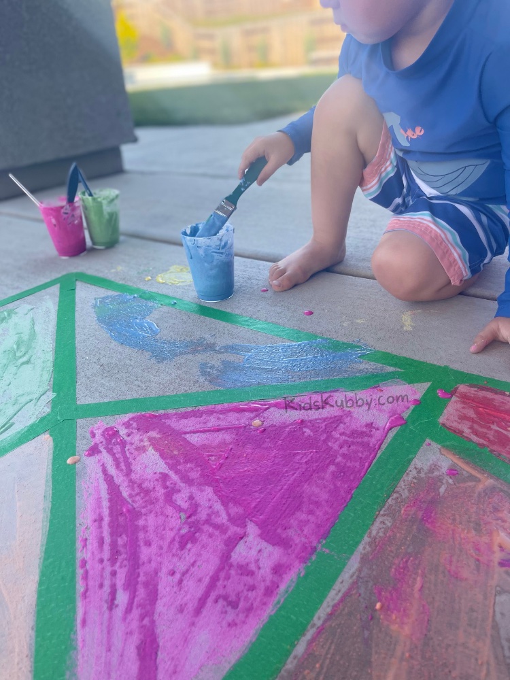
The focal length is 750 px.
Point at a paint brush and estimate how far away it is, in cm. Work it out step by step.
Location: (231, 200)
Endpoints: (202, 236), (264, 158)
Size in pixels = sqrt((264 - 202)**2 + (236 - 158)**2) = 100 px
Physical size ~ 13.1 cm
Distance from the camera = focal length * physical size / size in pixels = 750 * 13.1 / 100 = 98.2 cm
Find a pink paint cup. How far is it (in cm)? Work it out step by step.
Location: (64, 226)
Endpoints: (56, 201), (75, 254)
Size in pixels = sqrt((75 - 56)**2 + (254 - 201)**2) = 56 px
Physical size ~ 9.0 cm
Distance from the camera = focal length * physical size / size in pixels = 750 * 9.0 / 56 = 120.5 cm
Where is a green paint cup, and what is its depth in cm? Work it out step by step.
Location: (101, 217)
Endpoints: (98, 190), (105, 247)
Size in pixels = sqrt((105 - 98)**2 + (247 - 190)**2) = 57 px
Physical size ~ 9.4 cm
Distance from the camera = focal length * physical size / size in pixels = 750 * 9.4 / 57 = 123.7 cm
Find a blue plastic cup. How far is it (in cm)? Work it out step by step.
Location: (211, 262)
Endpoints: (202, 222), (218, 301)
Size in pixels = sqrt((218 - 202)**2 + (301 - 222)**2) = 81 px
Physical size ~ 10.6 cm
Distance from the camera = focal length * physical size / size in pixels = 750 * 10.6 / 81 = 98.1 cm
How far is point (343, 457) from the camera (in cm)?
74.3
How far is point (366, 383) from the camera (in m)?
0.826
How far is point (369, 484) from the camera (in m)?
0.716
